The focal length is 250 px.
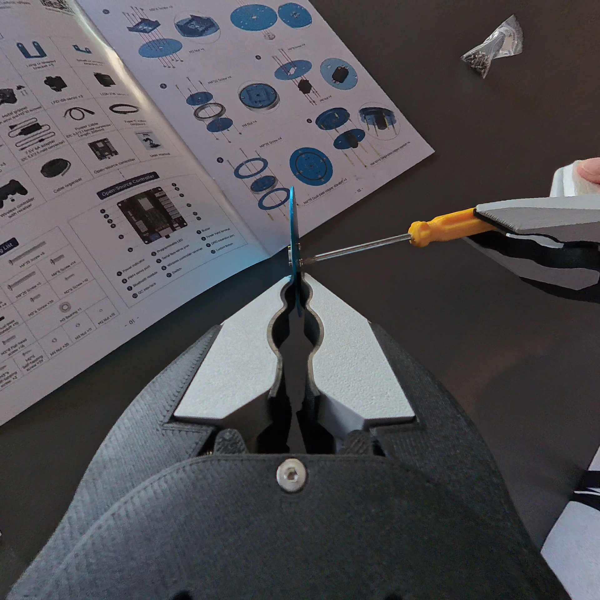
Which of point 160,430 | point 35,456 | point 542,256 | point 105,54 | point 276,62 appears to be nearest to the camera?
point 160,430

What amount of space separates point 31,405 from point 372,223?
10.53 inches

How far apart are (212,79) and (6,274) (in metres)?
0.217

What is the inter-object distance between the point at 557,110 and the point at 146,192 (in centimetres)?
48.9

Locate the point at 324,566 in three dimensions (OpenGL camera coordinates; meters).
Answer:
(0.004, -0.042, -0.040)

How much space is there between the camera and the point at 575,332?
245mm

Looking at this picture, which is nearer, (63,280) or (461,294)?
(63,280)

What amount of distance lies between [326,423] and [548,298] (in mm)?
297

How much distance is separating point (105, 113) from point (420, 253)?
27.0 centimetres

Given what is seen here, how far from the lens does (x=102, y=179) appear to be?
16.8 centimetres

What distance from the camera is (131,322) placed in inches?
6.19

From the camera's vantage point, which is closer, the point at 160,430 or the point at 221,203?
the point at 160,430

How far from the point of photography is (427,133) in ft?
0.872

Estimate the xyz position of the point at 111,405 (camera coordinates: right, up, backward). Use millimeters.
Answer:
(-114, -64, -153)

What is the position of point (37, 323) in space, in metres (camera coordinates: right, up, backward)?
(-0.157, -0.014, -0.150)

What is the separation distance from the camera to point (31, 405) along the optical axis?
0.144 metres

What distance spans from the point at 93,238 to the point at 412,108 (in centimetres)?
32.0

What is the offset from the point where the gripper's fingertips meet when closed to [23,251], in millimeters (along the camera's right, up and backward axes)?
(-169, 15, -2)

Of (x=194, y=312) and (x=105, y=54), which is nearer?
(x=194, y=312)

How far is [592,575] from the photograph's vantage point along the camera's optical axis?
6.48 inches

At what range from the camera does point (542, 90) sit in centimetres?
32.4

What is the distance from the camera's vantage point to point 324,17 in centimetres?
27.2

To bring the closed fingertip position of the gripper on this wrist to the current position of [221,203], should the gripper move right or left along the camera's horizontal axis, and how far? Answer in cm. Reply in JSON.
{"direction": "left", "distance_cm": 6.1}

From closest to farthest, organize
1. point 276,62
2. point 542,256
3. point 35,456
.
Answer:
point 35,456 < point 542,256 < point 276,62

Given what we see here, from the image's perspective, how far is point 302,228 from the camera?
0.208 meters

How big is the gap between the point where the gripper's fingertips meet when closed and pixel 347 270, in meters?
0.070

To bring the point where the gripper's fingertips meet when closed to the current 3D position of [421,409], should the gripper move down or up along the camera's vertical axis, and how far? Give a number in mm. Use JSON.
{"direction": "down", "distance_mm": 43}
